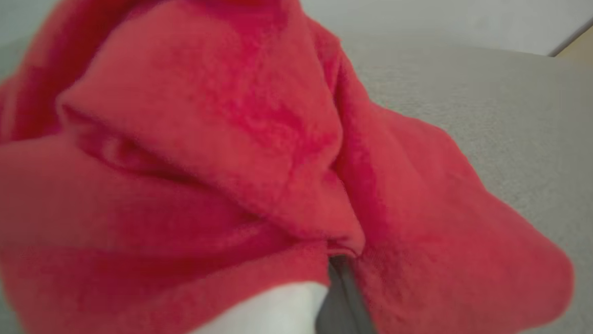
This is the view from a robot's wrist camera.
<question>What distance is pixel (584, 189) from the camera at?
Options: 17 centimeters | 32 centimeters</question>
<answer>17 centimeters</answer>
<question>Compute the depth of pixel (378, 16) in camera coordinates.
Options: 47 centimeters | 10 centimeters | 22 centimeters | 101 centimeters</question>
<answer>47 centimeters</answer>
<question>I want to know how far pixel (425, 15) is from the camera.
Options: 24 centimeters | 49 centimeters</question>
<answer>49 centimeters</answer>
<question>I want the one farther from the camera, pixel (379, 1) or pixel (479, 22).
Options: pixel (379, 1) | pixel (479, 22)</question>
<answer>pixel (479, 22)</answer>
<question>the depth at pixel (409, 16)?
Options: 48 centimeters | 22 centimeters</question>
<answer>48 centimeters</answer>
<question>Compute the norm of the vector from pixel (479, 22) to pixel (425, 15).
Options: 14 centimeters | 7 centimeters</question>
<answer>14 centimeters</answer>
<question>i need the depth for pixel (406, 26)
Options: 50 centimeters | 96 centimeters</question>
<answer>50 centimeters</answer>
